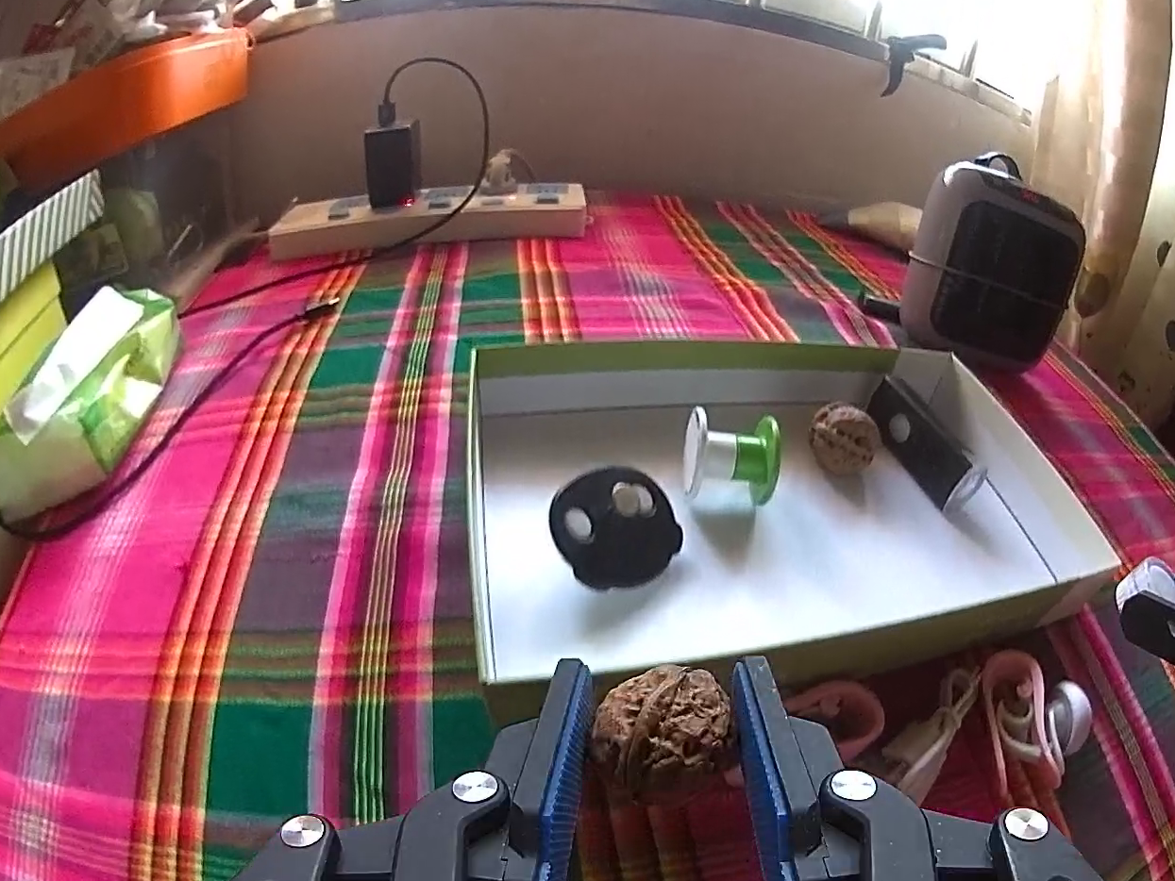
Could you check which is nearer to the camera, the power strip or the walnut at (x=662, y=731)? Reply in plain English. In the depth comparison of the power strip and the walnut at (x=662, y=731), the closer one is the walnut.
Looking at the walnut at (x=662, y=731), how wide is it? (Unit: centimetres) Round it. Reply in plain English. Measured across, the walnut at (x=662, y=731) comes to 3 centimeters.
